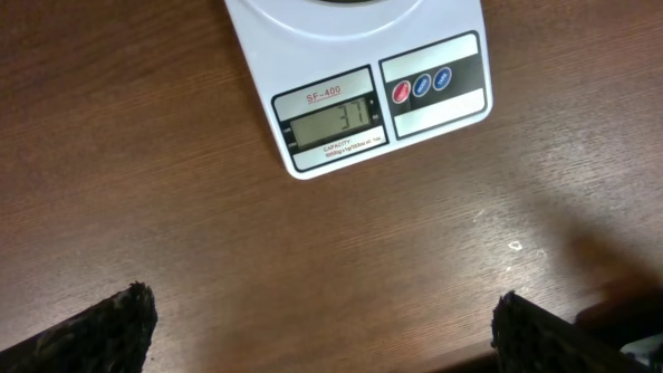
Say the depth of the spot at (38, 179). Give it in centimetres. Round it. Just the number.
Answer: 25
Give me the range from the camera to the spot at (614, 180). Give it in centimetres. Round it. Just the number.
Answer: 30
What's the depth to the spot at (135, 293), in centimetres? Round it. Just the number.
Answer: 9
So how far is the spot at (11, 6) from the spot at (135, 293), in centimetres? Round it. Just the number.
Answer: 25
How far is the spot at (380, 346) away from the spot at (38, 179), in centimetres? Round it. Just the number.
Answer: 30
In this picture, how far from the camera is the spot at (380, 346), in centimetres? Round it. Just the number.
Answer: 32
